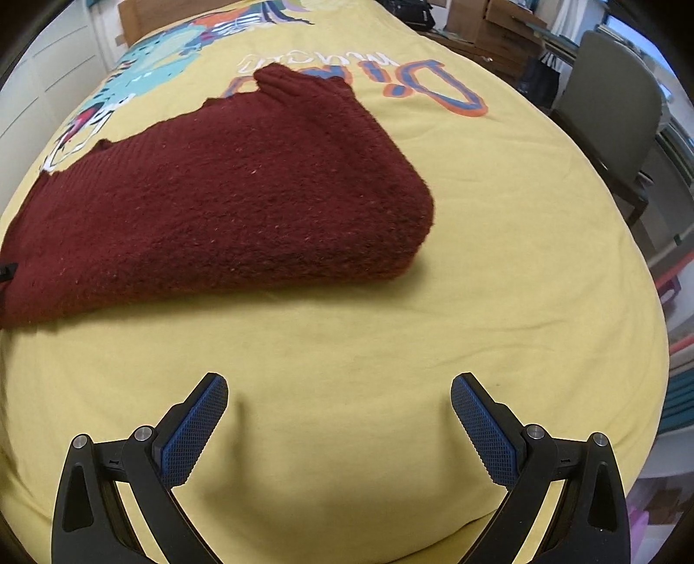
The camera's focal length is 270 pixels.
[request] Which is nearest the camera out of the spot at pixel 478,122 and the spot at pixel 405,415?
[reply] The spot at pixel 405,415
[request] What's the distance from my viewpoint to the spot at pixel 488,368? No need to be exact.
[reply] ~13cm
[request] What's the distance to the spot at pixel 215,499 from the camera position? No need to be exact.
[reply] ~10cm
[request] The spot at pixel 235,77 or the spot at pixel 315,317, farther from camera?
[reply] The spot at pixel 235,77
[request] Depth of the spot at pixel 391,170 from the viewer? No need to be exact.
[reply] ~13cm
